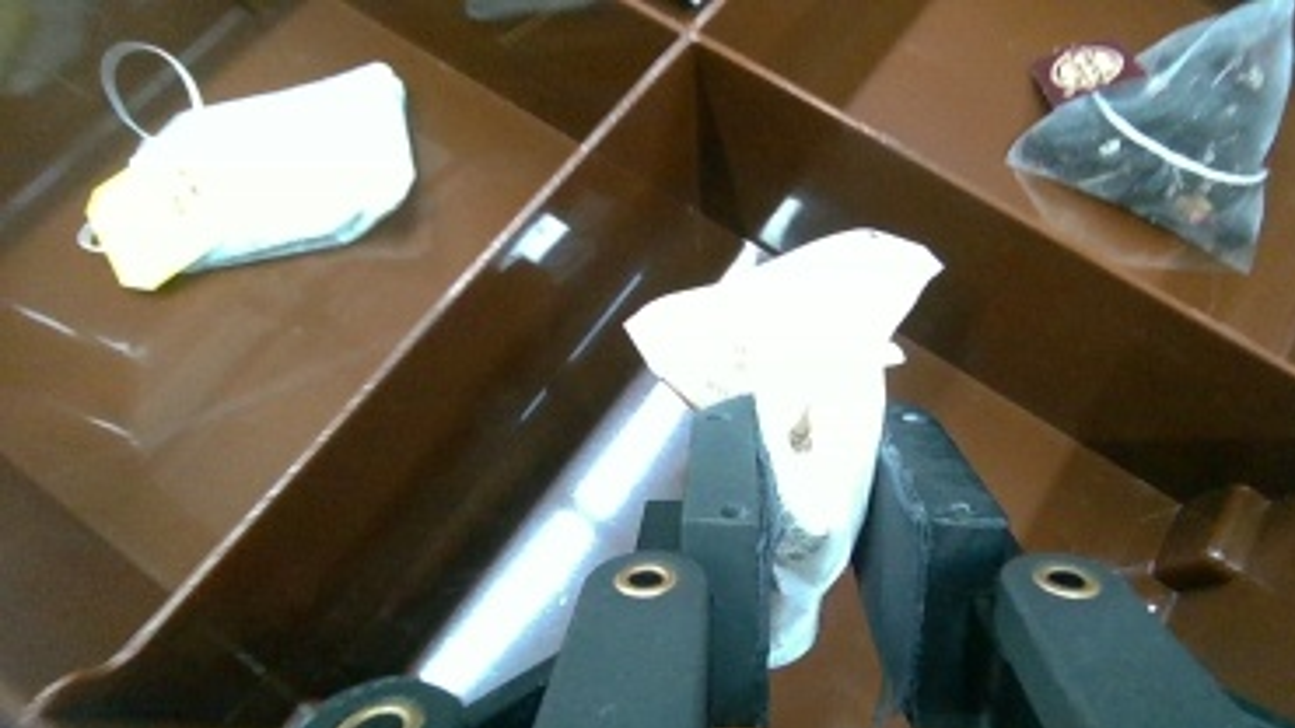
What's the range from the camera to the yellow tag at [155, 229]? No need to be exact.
About 15 centimetres.
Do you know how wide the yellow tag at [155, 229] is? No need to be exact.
About 2 centimetres.
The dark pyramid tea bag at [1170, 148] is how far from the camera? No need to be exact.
About 16 centimetres.
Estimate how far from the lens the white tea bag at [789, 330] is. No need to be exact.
About 10 centimetres.
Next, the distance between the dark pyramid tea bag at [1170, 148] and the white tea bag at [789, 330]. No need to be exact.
About 11 centimetres.
